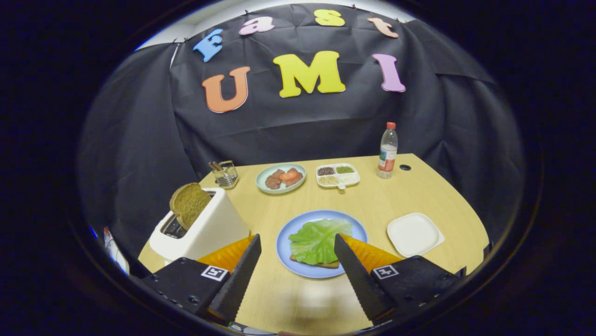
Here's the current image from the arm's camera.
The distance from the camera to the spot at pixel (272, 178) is 582 millimeters.
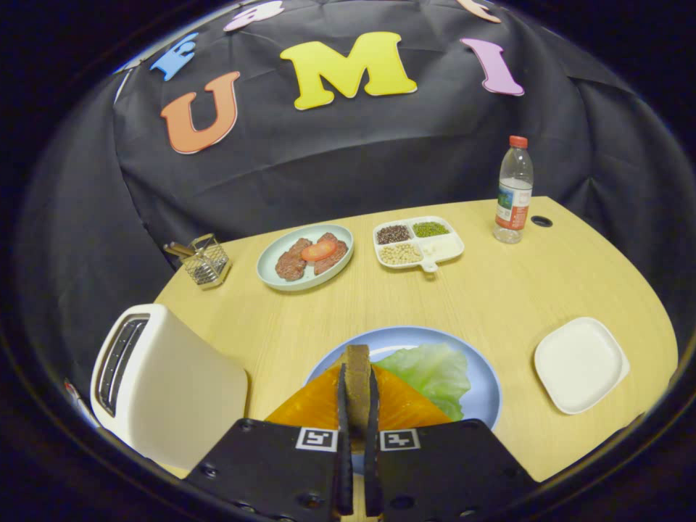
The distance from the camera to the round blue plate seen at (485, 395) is 155 millimeters.
